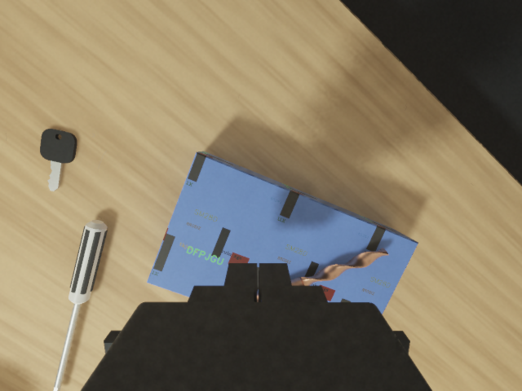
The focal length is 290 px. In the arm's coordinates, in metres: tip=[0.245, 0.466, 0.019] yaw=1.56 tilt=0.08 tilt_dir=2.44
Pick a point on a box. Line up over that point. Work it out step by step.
Box: pixel (272, 231)
Spot straight below the gripper: (255, 254)
Error right in the image ≈ 0.010 m
Error up in the image ≈ 0.015 m
Image right, in the arm's axes = (cos(yaw), sin(yaw)) = (cos(1.56), sin(1.56)) = (0.011, 1.000)
Image up, in the arm's axes = (-sin(yaw), cos(yaw)) = (-1.000, 0.011)
Move = error right * image right + error up * image up = 0.010 * (0.011, 1.000) + 0.015 * (-1.000, 0.011) = (-0.015, 0.010) m
Goal = tip + move = (0.245, 0.466) + (-0.015, 0.010) = (0.230, 0.476) m
Length of the move = sqrt((-0.015)^2 + 0.010^2) = 0.018 m
Already lined up (within 0.02 m)? 0.018 < 0.02, so yes
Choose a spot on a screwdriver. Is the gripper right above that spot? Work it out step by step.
Screwdriver: pixel (82, 283)
Spot straight below the gripper: (255, 254)
Error right in the image ≈ -0.118 m
Error up in the image ≈ -0.028 m
Image right, in the arm's axes = (cos(yaw), sin(yaw)) = (cos(1.56), sin(1.56)) = (0.011, 1.000)
Image up, in the arm's axes = (-sin(yaw), cos(yaw)) = (-1.000, 0.011)
Move = error right * image right + error up * image up = -0.118 * (0.011, 1.000) + (-0.028) * (-1.000, 0.011) = (0.027, -0.118) m
Goal = tip + move = (0.245, 0.466) + (0.027, -0.118) = (0.272, 0.348) m
Length of the move = sqrt(0.027^2 + (-0.118)^2) = 0.121 m
Lined up (within 0.02 m)? 0.121 >= 0.02, so no
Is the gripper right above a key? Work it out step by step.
Key: pixel (57, 152)
Spot straight below the gripper: (255, 254)
Error right in the image ≈ -0.132 m
Error up in the image ≈ 0.062 m
Image right, in the arm's axes = (cos(yaw), sin(yaw)) = (cos(1.56), sin(1.56)) = (0.011, 1.000)
Image up, in the arm's axes = (-sin(yaw), cos(yaw)) = (-1.000, 0.011)
Move = error right * image right + error up * image up = -0.132 * (0.011, 1.000) + 0.062 * (-1.000, 0.011) = (-0.063, -0.131) m
Goal = tip + move = (0.245, 0.466) + (-0.063, -0.131) = (0.182, 0.335) m
Length of the move = sqrt((-0.063)^2 + (-0.131)^2) = 0.145 m
Lined up (within 0.02 m)? 0.145 >= 0.02, so no
